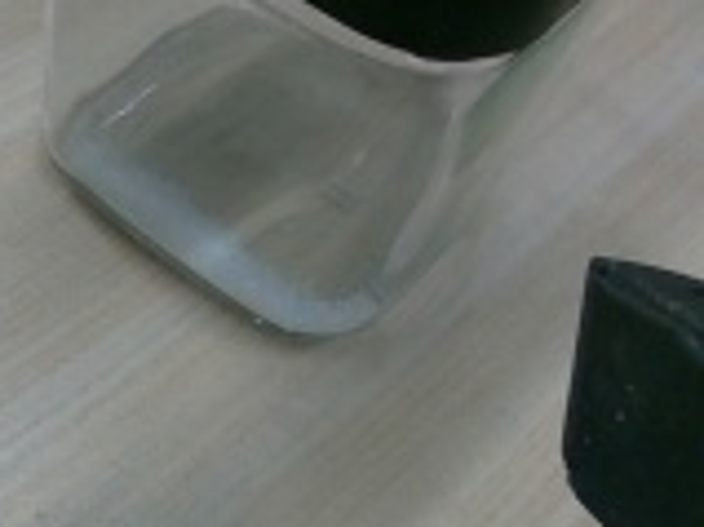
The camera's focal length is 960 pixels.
Q1. Depth reading at the point at x=37, y=263 (cm)? Return JSON.
A1. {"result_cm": 16.0}

Q2. Which is farther out, the point at x=515, y=334 or the point at x=617, y=99? Return JSON.
A2. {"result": "point at x=617, y=99"}

Q3. Depth of the point at x=352, y=440 from the viewer (cm)? Return JSON.
A3. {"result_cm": 15.7}

Q4. Is it the case that the point at x=418, y=418 is closer to the camera than the point at x=546, y=183? Return JSON.
A4. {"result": true}

Q5. what is distance of the point at x=560, y=86 to the camera
Measure in cm. Return JSON.
A5. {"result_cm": 22.3}

